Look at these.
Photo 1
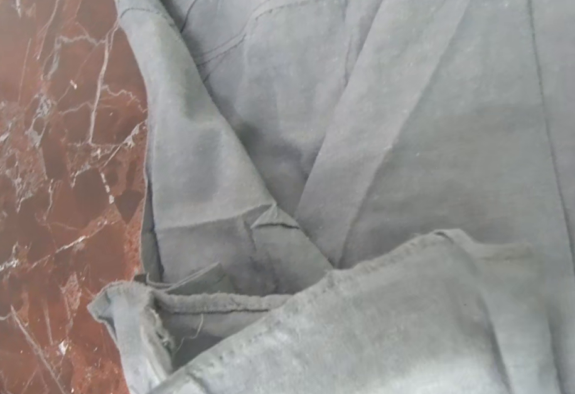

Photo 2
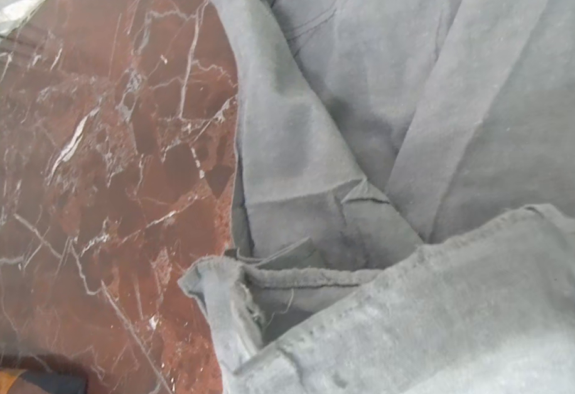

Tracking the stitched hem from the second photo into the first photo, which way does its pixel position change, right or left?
left
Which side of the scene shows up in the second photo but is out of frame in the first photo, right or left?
left
